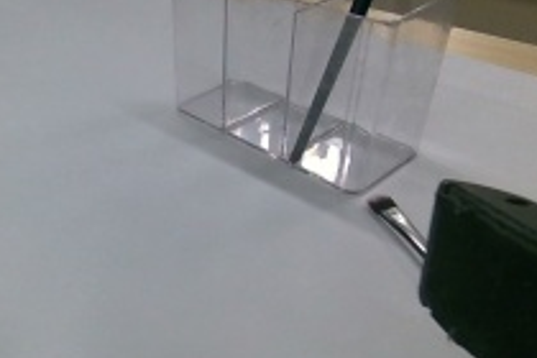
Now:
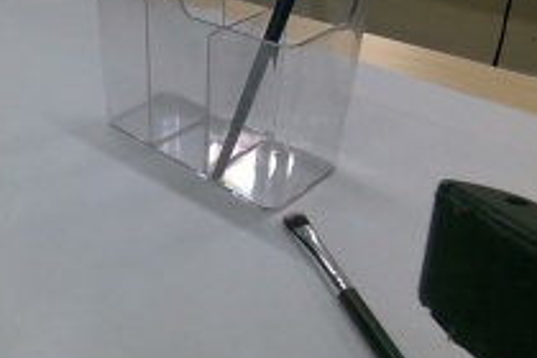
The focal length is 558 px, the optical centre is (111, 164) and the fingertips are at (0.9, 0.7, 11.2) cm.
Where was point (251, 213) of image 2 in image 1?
[333, 196]
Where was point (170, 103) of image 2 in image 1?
[239, 89]
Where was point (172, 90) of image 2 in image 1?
[242, 77]
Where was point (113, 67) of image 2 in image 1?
[185, 51]
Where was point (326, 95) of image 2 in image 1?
[414, 76]
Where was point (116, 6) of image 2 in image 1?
out of view
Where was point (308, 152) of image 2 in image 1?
[388, 136]
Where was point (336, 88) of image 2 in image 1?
[425, 68]
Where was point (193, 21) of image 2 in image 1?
out of view
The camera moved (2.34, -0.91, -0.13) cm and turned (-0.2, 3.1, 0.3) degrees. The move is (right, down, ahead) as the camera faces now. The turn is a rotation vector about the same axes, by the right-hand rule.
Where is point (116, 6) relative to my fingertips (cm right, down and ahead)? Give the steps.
In image 1: out of view, so can't triangulate
Depth by eye ≈ 28.8 cm
Right of the camera = (x - centre x) * depth / focal length = (116 - 111) * 28.8 / 558 = 0.3 cm
Down from the camera = (y - centre y) * depth / focal length = (6 - 164) * 28.8 / 558 = -8.2 cm
From the fingertips = (right, down, depth) - fingertips = (0.3, -8.2, 28.8) - (0.9, 0.7, 11.2) = (-0.6, -8.9, 17.6) cm
Is that point where the fingertips would close? no
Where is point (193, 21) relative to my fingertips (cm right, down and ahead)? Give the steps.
In image 1: out of view, so can't triangulate
Depth by eye ≈ 24.9 cm
Right of the camera = (x - centre x) * depth / focal length = (193 - 111) * 24.9 / 558 = 3.7 cm
Down from the camera = (y - centre y) * depth / focal length = (21 - 164) * 24.9 / 558 = -6.4 cm
From the fingertips = (right, down, depth) - fingertips = (3.7, -6.4, 24.9) - (0.9, 0.7, 11.2) = (2.8, -7.1, 13.7) cm
Is that point where the fingertips would close? no
